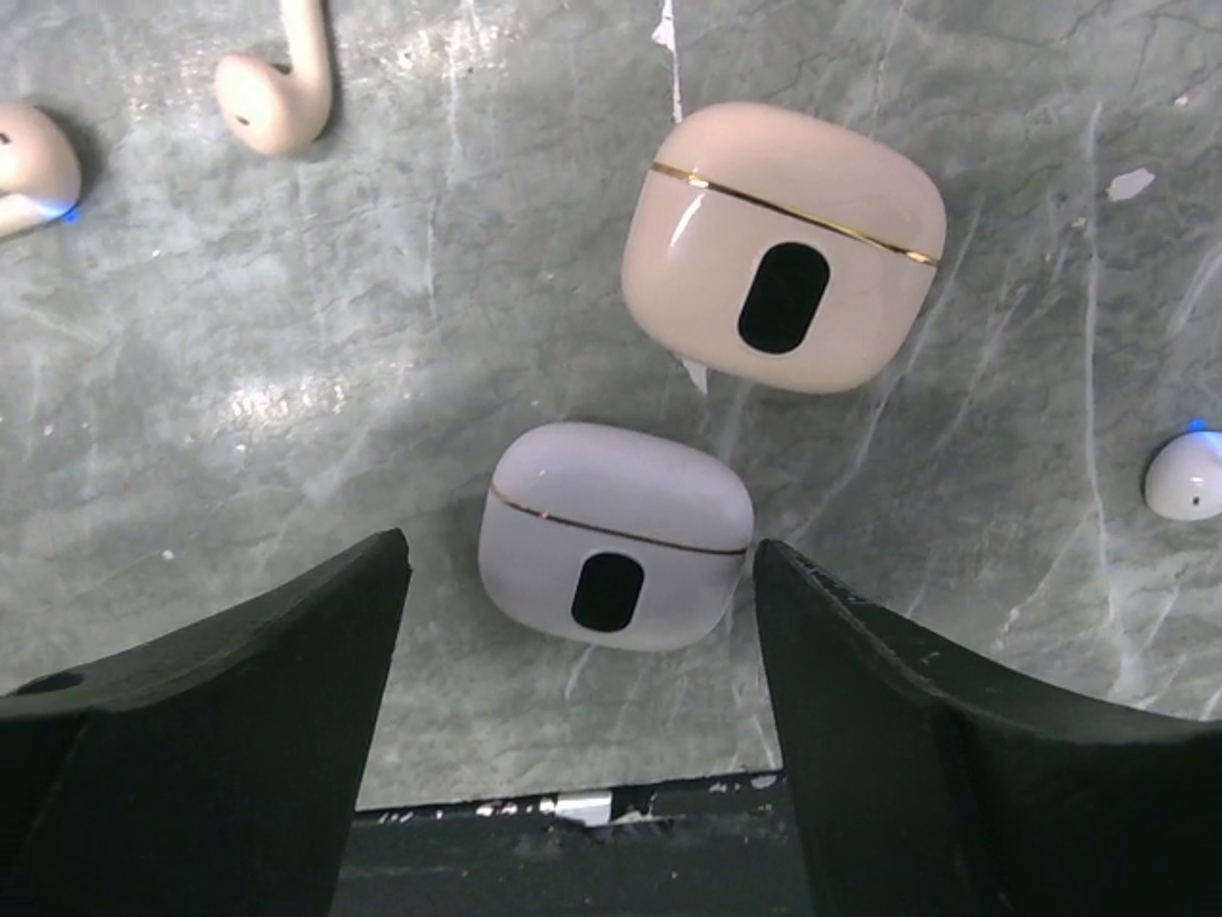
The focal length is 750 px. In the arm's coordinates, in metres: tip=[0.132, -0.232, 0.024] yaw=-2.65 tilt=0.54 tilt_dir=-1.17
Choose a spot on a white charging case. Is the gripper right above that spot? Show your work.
White charging case: pixel (611, 535)
Going straight down, the gripper lands at: (578, 552)
Gap right in the picture ≈ 0.007 m
Gap up in the picture ≈ 0.007 m
Picture right, in the arm's axes = (cos(yaw), sin(yaw)) = (cos(-2.65), sin(-2.65)) = (-0.882, -0.472)
Picture up, in the arm's axes = (-sin(yaw), cos(yaw)) = (0.472, -0.882)
Move = gap right · picture right + gap up · picture up = 0.007 · (-0.882, -0.472) + 0.007 · (0.472, -0.882) = (-0.003, -0.009) m
Target = tip + move = (0.132, -0.232) + (-0.003, -0.009) = (0.129, -0.241) m
Distance to move = √((-0.003)² + (-0.009)²) = 0.009 m
Lined up (within 0.02 m)? 0.009 < 0.02, so yes
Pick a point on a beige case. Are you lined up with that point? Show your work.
Beige case: pixel (783, 249)
Going straight down, the gripper lands at: (578, 552)
Gap right in the picture ≈ 0.034 m
Gap up in the picture ≈ 0.059 m
Picture right, in the arm's axes = (cos(yaw), sin(yaw)) = (cos(-2.65), sin(-2.65)) = (-0.882, -0.472)
Picture up, in the arm's axes = (-sin(yaw), cos(yaw)) = (0.472, -0.882)
Move = gap right · picture right + gap up · picture up = 0.034 · (-0.882, -0.472) + 0.059 · (0.472, -0.882) = (-0.002, -0.068) m
Target = tip + move = (0.132, -0.232) + (-0.002, -0.068) = (0.130, -0.300) m
Distance to move = √((-0.002)² + (-0.068)²) = 0.068 m
Lined up (within 0.02 m)? 0.068 ≥ 0.02, so no
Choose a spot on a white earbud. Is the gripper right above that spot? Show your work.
White earbud: pixel (1184, 474)
Going straight down, the gripper lands at: (578, 552)
Gap right in the picture ≈ 0.129 m
Gap up in the picture ≈ 0.012 m
Picture right, in the arm's axes = (cos(yaw), sin(yaw)) = (cos(-2.65), sin(-2.65)) = (-0.882, -0.472)
Picture up, in the arm's axes = (-sin(yaw), cos(yaw)) = (0.472, -0.882)
Move = gap right · picture right + gap up · picture up = 0.129 · (-0.882, -0.472) + 0.012 · (0.472, -0.882) = (-0.108, -0.071) m
Target = tip + move = (0.132, -0.232) + (-0.108, -0.071) = (0.024, -0.303) m
Distance to move = √((-0.108)² + (-0.071)²) = 0.129 m
Lined up (within 0.02 m)? 0.129 ≥ 0.02, so no
